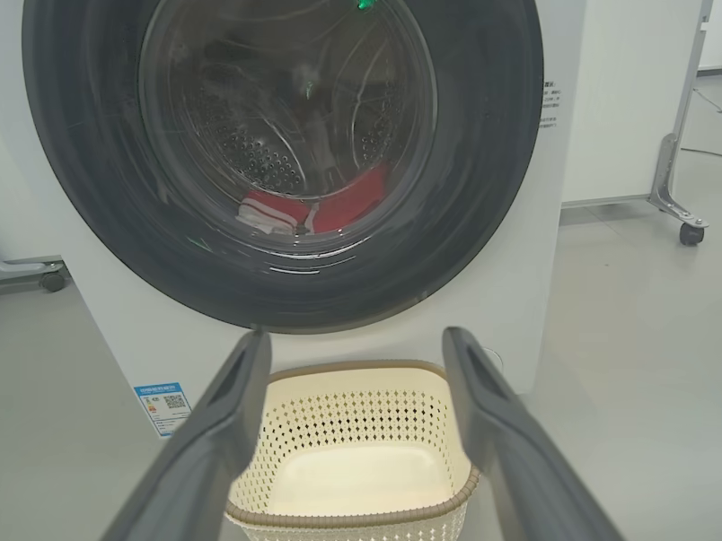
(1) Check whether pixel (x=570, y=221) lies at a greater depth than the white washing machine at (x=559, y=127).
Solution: yes
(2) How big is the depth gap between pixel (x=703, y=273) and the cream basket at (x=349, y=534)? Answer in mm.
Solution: Roughly 579 mm farther from the camera.
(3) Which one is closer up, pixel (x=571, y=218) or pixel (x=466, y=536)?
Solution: Pixel (x=466, y=536) sits closer.
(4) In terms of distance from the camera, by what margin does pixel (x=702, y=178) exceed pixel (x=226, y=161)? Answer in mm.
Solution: Pixel (x=702, y=178) is 946 mm farther back.
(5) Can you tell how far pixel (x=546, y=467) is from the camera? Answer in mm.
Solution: That's 66 mm.
